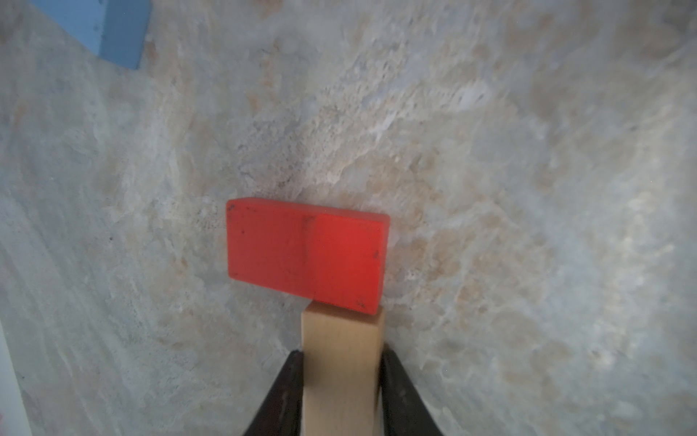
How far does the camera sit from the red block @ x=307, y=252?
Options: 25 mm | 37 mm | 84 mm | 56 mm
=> 84 mm
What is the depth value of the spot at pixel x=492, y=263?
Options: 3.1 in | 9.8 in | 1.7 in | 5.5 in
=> 3.1 in
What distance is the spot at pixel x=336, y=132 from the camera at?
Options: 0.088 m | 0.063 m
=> 0.088 m
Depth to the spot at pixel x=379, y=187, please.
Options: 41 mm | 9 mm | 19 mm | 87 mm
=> 87 mm
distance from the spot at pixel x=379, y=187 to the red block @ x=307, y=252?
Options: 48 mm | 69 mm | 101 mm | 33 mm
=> 33 mm
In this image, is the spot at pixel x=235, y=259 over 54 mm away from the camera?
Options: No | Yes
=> Yes
